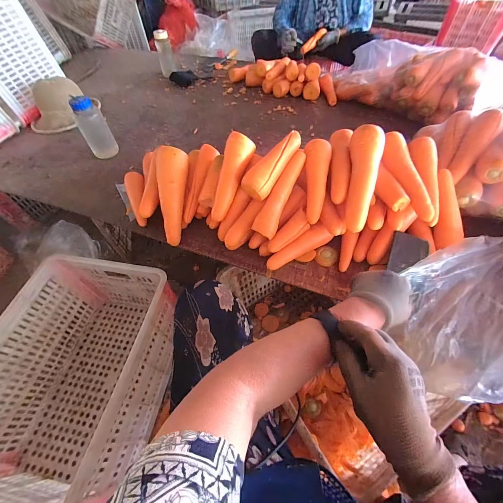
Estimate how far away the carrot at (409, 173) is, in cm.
52.6
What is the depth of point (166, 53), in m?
1.147
